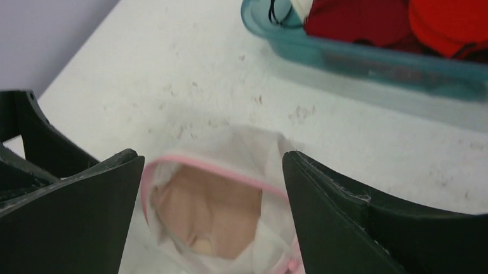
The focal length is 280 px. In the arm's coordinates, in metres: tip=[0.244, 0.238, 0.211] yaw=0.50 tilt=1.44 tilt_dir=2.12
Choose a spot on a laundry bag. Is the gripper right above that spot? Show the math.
Laundry bag: pixel (216, 205)
Spot straight below the gripper: (269, 214)
Offset right in the picture ≈ -0.065 m
Offset up in the picture ≈ 0.022 m
Picture right, in the arm's axes = (cos(yaw), sin(yaw)) = (cos(0.50), sin(0.50)) = (0.878, 0.479)
Picture up, in the arm's axes = (-sin(yaw), cos(yaw)) = (-0.479, 0.878)
Move = offset right × picture right + offset up × picture up = -0.065 × (0.878, 0.479) + 0.022 × (-0.479, 0.878) = (-0.068, -0.012) m
New position = tip + move = (0.244, 0.238) + (-0.068, -0.012) = (0.176, 0.226) m
Distance to move = √((-0.068)² + (-0.012)²) = 0.069 m
Lined up (within 0.02 m)? 0.069 ≥ 0.02, so no
